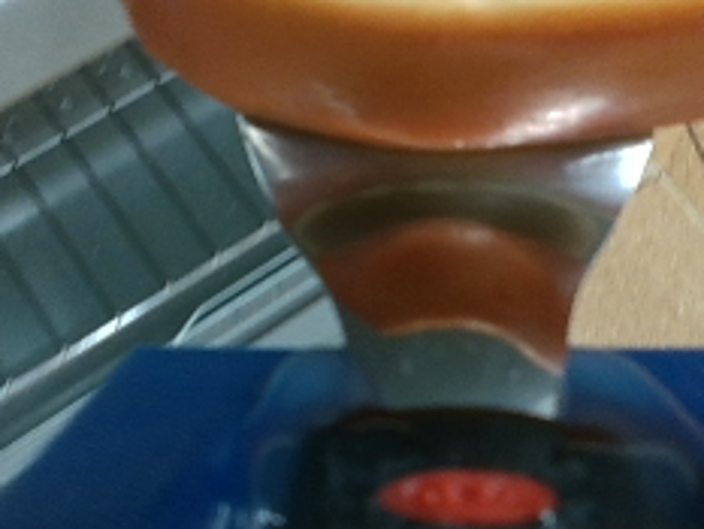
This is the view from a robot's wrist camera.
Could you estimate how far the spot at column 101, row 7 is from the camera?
19.9 cm

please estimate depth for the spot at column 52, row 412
32.2 cm

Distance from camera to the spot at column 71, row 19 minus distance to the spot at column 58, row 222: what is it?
-11.6 cm

